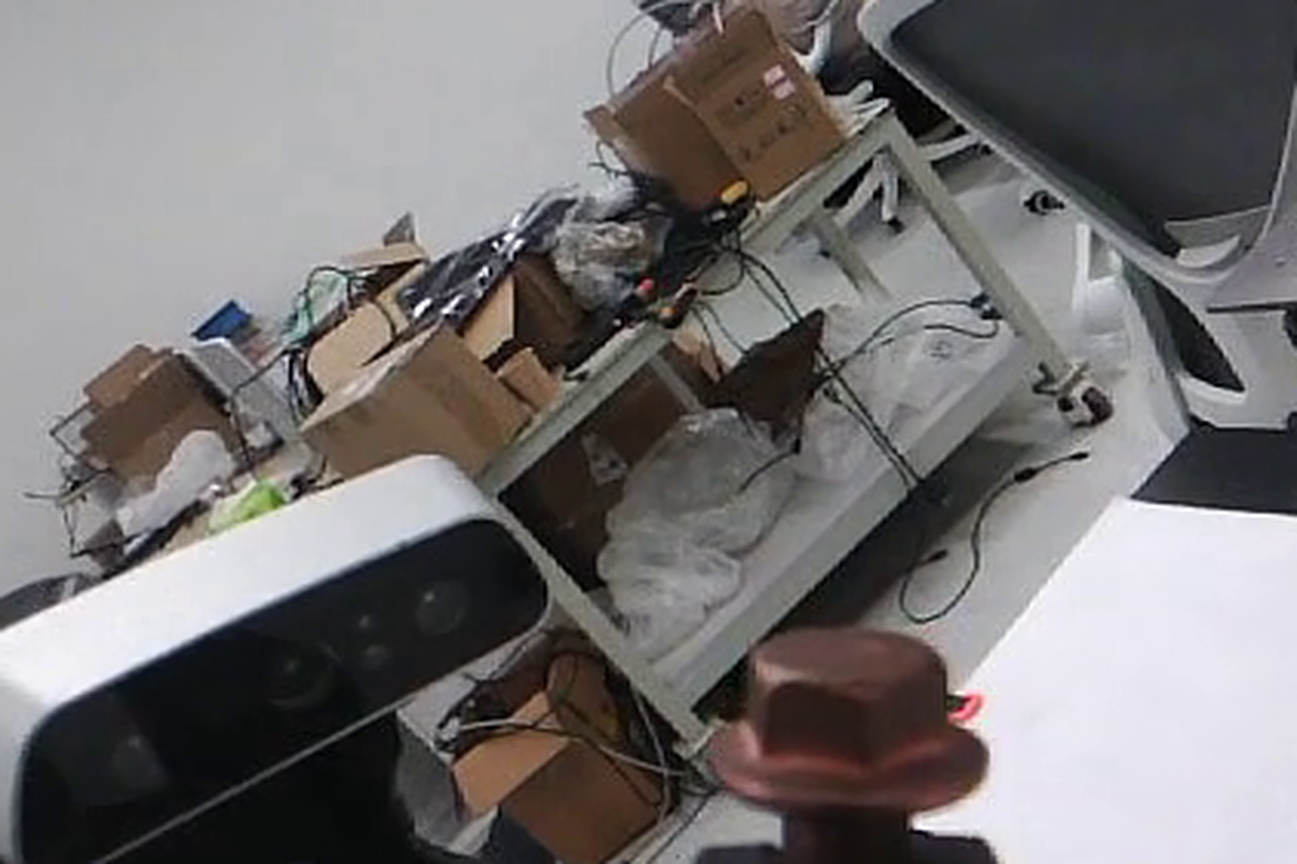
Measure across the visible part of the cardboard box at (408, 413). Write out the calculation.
True span ≈ 19.4 cm
Edges: (366, 371), (470, 475)
Apparent span = √((470 − 366)² + (475 − 371)²) = 147 px
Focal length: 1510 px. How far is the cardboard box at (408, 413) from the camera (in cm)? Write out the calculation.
Distance = focal length × true span ÷ apparent span = 1510 × 19.4 ÷ 147 = 199.3 cm
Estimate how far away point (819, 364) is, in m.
2.495
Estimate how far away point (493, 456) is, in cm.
206.3
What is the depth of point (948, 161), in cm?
360.5
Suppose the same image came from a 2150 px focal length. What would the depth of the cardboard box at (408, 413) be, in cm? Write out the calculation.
Distance = focal length × true span ÷ apparent span = 2150 × 19.4 ÷ 147 = 283.7 cm
